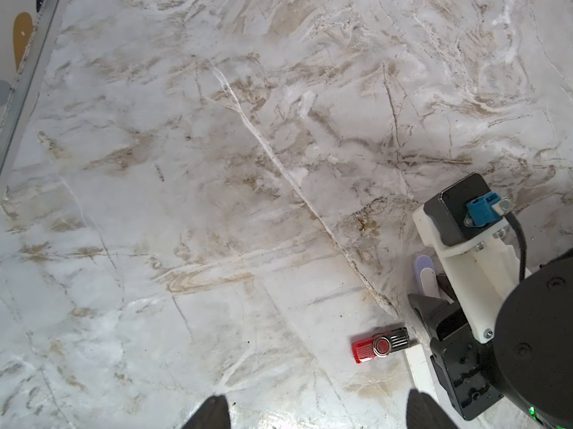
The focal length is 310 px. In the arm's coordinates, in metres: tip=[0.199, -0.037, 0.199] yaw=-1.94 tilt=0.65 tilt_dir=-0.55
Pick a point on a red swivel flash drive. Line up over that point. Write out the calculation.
Red swivel flash drive: pixel (379, 345)
Where the gripper would land: (291, 331)
Error right in the image ~ 0.081 m
Error up in the image ~ -0.012 m
Image right, in the arm's axes = (cos(yaw), sin(yaw)) = (cos(-1.94), sin(-1.94)) = (-0.361, -0.933)
Image up, in the arm's axes = (-sin(yaw), cos(yaw)) = (0.933, -0.361)
Move = error right * image right + error up * image up = 0.081 * (-0.361, -0.933) + (-0.012) * (0.933, -0.361) = (-0.040, -0.071) m
Target = tip + move = (0.199, -0.037) + (-0.040, -0.071) = (0.159, -0.108) m
Length of the move = sqrt((-0.040)**2 + (-0.071)**2) = 0.081 m
Lined up before the move (within 0.02 m)? 0.081 >= 0.02, so no
